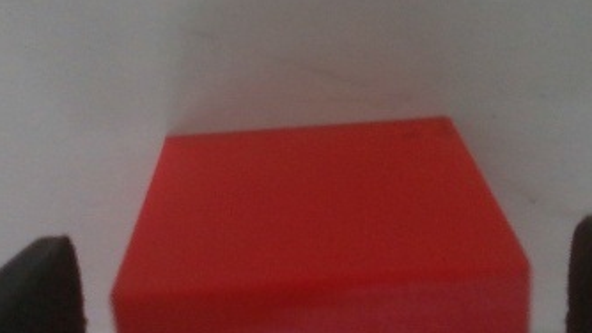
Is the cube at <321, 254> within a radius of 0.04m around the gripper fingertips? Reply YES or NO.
YES
